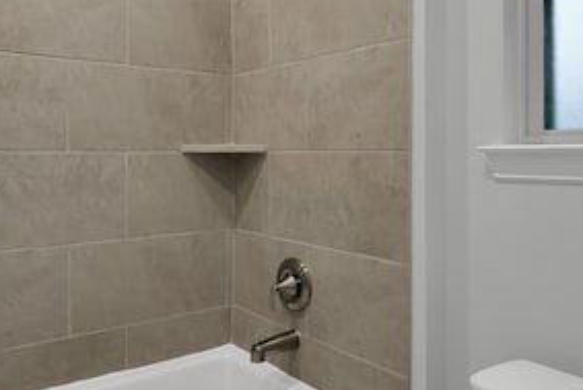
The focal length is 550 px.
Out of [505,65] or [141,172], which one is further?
[141,172]

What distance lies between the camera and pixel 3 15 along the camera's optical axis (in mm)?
1543

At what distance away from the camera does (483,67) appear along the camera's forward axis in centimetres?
143

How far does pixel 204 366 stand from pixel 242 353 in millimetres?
146

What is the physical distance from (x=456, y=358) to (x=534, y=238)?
0.39m

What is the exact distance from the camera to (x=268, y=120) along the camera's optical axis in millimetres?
1909

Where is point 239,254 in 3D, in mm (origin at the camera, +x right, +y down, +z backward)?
(-202, 217, -2085)

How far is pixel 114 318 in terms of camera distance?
184 centimetres

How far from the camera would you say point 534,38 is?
142cm

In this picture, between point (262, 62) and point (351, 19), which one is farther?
point (262, 62)

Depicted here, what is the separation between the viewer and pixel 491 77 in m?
1.42

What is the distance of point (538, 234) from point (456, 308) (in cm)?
30

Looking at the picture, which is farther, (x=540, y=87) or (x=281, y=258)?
(x=281, y=258)

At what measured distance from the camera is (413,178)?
4.85 ft

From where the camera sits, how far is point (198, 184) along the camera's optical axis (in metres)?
2.00

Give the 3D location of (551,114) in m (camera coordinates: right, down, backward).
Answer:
(0.64, -0.21, -1.43)

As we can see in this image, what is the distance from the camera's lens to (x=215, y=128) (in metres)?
2.04

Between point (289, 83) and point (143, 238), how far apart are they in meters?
0.73

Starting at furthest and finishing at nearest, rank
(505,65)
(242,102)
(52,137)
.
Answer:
(242,102)
(52,137)
(505,65)

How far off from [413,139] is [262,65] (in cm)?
69

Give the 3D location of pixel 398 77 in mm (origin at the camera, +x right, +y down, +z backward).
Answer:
(280, -319, -1482)

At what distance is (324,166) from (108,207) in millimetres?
723

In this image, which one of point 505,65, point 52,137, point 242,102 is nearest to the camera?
point 505,65
